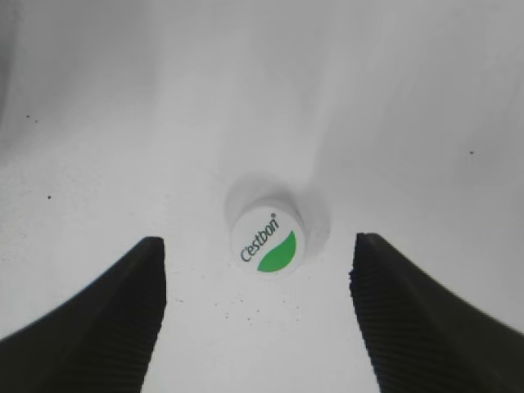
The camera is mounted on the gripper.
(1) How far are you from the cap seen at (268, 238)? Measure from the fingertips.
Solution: Close to 32 mm.
